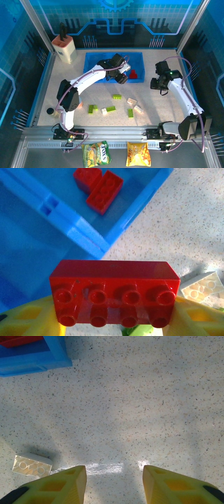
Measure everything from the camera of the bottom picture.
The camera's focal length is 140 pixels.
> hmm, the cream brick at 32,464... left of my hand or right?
left
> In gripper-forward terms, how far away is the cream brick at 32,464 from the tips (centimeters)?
10.7 cm
